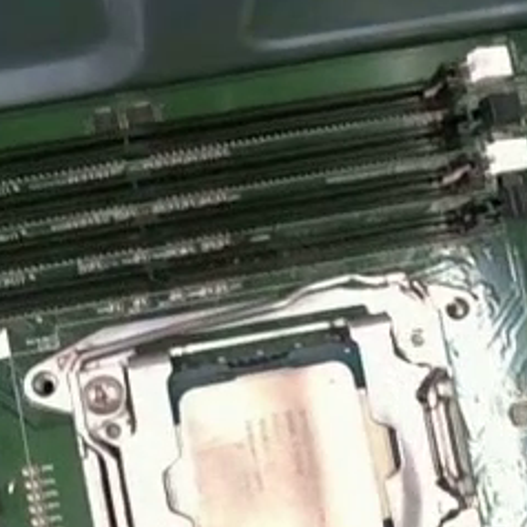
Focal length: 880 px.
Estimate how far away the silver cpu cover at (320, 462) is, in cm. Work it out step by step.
Actual span ≈ 8.3 cm
Edges: (91, 509), (464, 433)
Span in the image = √((464 - 91)² + (509 - 433)²) = 381 px
Distance = focal length · actual span / span in the image = 880 · 8.3 / 381 = 19.2 cm
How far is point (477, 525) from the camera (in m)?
0.191
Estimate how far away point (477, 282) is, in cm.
20.1
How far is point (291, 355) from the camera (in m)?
0.192
